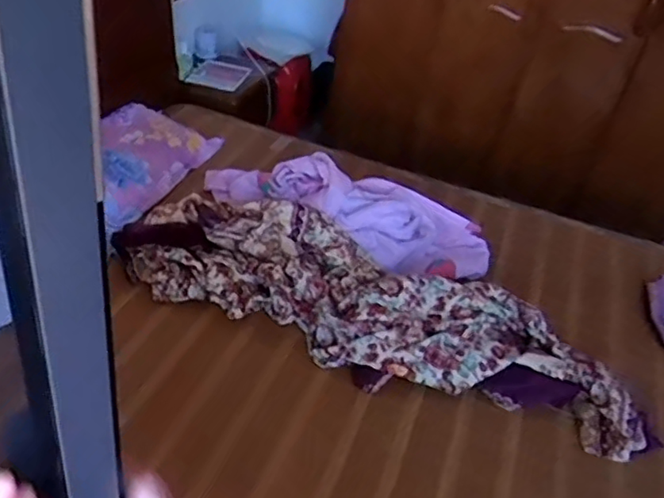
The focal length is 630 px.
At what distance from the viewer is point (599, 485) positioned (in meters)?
1.301

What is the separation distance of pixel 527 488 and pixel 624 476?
0.200m

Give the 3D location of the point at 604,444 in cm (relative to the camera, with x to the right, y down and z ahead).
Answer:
(56.4, 40.5, 134.7)

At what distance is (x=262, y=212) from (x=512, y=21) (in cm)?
109.4

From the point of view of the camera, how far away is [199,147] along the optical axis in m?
2.044

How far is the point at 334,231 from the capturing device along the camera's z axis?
167.4 centimetres

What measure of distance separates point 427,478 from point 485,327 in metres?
0.364

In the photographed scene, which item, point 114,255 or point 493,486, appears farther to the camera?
point 114,255

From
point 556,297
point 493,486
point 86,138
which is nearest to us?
point 86,138

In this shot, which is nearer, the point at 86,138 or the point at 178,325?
the point at 86,138

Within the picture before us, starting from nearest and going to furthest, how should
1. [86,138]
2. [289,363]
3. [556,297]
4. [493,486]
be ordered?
[86,138] < [493,486] < [289,363] < [556,297]

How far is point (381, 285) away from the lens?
4.899 feet

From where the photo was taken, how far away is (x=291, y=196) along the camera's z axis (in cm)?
180.0

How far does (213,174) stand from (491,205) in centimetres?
87.0

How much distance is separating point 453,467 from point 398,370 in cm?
22.6

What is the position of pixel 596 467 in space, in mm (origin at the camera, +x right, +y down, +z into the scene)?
(537, 446, 1325)

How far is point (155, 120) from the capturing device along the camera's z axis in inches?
79.14

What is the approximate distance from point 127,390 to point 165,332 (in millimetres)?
167

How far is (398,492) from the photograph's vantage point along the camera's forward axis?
1352 millimetres

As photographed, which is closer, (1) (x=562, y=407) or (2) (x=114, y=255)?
(1) (x=562, y=407)

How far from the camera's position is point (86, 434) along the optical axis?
31.7 centimetres

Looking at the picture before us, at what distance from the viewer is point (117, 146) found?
69.76 inches

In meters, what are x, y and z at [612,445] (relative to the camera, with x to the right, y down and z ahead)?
(0.578, 0.407, 1.347)
